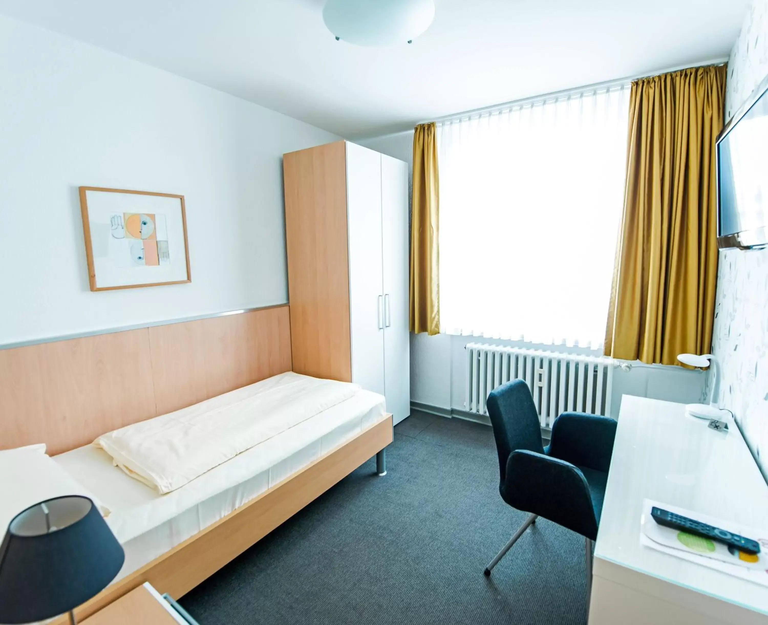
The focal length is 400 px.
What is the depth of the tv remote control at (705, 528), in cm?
109.1
